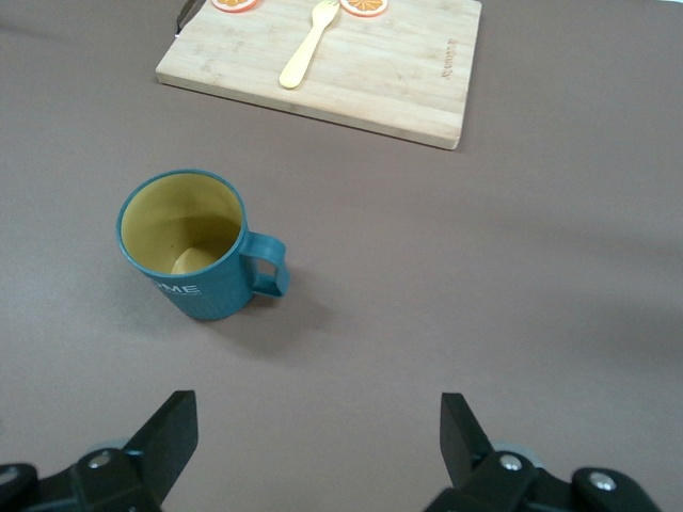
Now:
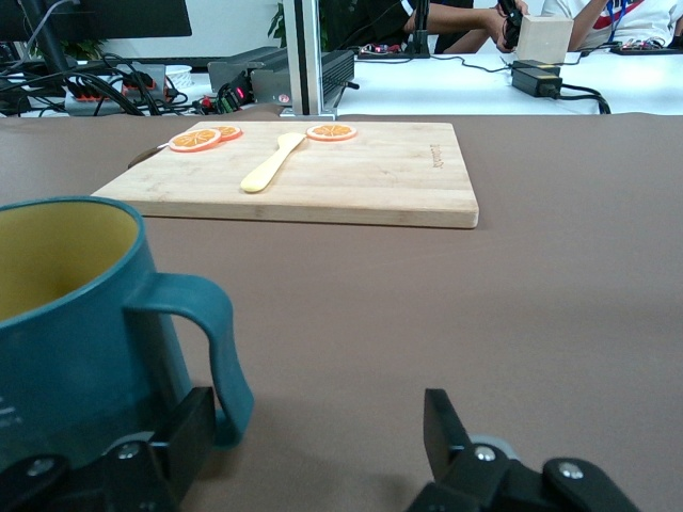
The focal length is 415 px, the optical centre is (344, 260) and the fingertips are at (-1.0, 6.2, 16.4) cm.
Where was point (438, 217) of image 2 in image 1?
[427, 138]
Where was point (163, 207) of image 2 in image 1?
[217, 90]
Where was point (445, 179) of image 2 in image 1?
[446, 96]
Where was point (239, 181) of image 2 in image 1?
[278, 72]
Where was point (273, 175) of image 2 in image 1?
[306, 68]
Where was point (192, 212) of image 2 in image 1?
[240, 98]
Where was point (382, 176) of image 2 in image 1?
[396, 82]
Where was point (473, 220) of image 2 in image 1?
[453, 145]
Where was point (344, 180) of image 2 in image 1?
[363, 83]
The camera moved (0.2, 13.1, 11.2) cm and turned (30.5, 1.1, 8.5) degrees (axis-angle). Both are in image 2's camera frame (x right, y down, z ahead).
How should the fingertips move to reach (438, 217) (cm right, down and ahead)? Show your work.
Same point in image 1: (427, 138)
Lens distortion: small
With the camera's turn undone = (427, 138) rotated by (-30.5, -1.1, -8.5) degrees = (415, 353)
Parallax in y = 353 − 217 = 136 px
Pixels from centre = 353 − 260 = 93 px
Depth = (focal length × move down − pixels from centre × move ahead) / parallax = (415 × 13.1 − 93 × 11.2) / 136 = (5436.5 − 1041.6) / 136 = 4394.9 / 136 = 32.3 cm
Right of the camera = (x − centre x) × depth / focal length = (438 − 344) × 32.3 / 415 = 7.3 cm
Down from the camera = (y − centre y) × depth / focal length = (217 − 260) × 32.3 / 415 = -3.3 cm
Offset = (right, down, depth) − fingertips = (7.3, -3.3, 32.3) − (-1.0, 6.2, 16.4) = (8.3, -9.5, 15.9) cm
Between the fingers? no
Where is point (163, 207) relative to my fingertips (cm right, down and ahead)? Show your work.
Same point in image 1: (217, 90)
Lens distortion: small
With the camera's turn undone = (217, 90) rotated by (-30.5, -1.1, -8.5) degrees = (209, 339)
Parallax in y = 339 − 207 = 132 px
Pixels from centre = 339 − 260 = 79 px
Depth = (focal length × move down − pixels from centre × move ahead) / parallax = (415 × 13.1 − 79 × 11.2) / 132 = (5436.5 − 884.8) / 132 = 4551.7 / 132 = 34.5 cm
Right of the camera = (x − centre x) × depth / focal length = (163 − 344) × 34.5 / 415 = -15.0 cm
Down from the camera = (y − centre y) × depth / focal length = (207 − 260) × 34.5 / 415 = -4.4 cm
Offset = (right, down, depth) − fingertips = (-15.0, -4.4, 34.5) − (-1.0, 6.2, 16.4) = (-14.0, -10.6, 18.1) cm
Between the fingers? no
